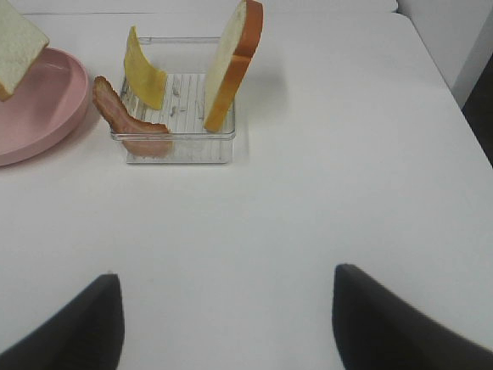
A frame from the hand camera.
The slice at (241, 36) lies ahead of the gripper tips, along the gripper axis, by 323 millimeters.
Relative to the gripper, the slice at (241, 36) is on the right.
